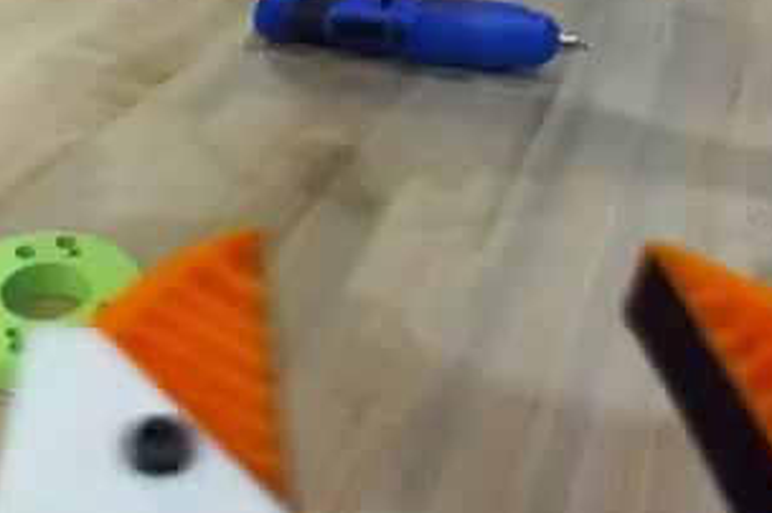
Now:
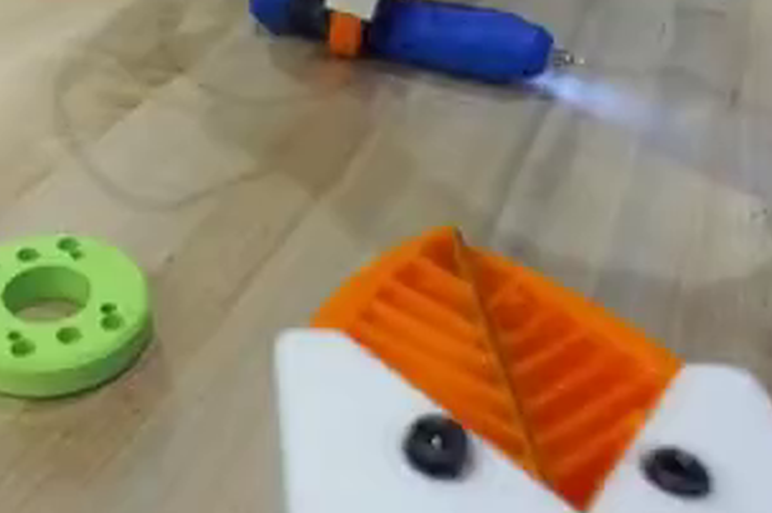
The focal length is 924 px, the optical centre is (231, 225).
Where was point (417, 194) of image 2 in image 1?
[415, 195]
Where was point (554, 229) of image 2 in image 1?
[554, 229]
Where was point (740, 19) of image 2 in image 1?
[738, 23]
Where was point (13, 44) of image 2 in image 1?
[12, 41]
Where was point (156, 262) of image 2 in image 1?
[153, 260]
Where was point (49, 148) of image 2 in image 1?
[47, 146]
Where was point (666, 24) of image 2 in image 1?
[664, 28]
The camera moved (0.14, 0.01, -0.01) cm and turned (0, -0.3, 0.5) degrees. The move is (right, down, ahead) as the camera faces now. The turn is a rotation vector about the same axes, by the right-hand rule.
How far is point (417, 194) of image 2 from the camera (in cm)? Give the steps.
Match in image 1: (415, 195)
Lens distortion: small
With the camera's turn undone = (415, 195) rotated by (0, 0.3, -0.5) degrees = (420, 193)
Shift in x = 420 − 417 = 3 px, too small to triangulate
Depth ≈ 50.8 cm
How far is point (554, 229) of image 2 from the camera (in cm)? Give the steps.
Match in image 1: (554, 229)
Lens distortion: small
With the camera's turn undone = (554, 229) rotated by (0, 0.3, -0.5) degrees = (559, 226)
Shift in x = 559 − 554 = 5 px, too small to triangulate
Depth ≈ 48.8 cm
